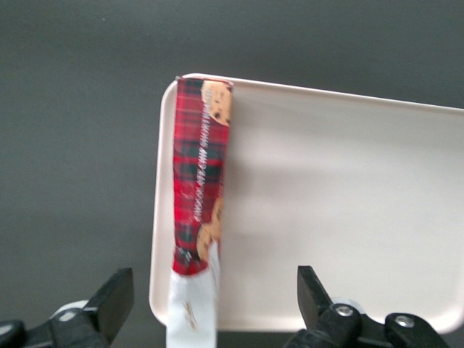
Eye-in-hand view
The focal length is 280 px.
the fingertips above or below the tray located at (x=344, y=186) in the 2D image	below
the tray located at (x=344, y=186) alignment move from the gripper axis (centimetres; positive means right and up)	(11.9, 2.6)
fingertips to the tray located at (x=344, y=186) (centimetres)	16.5
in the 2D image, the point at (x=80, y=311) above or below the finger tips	below
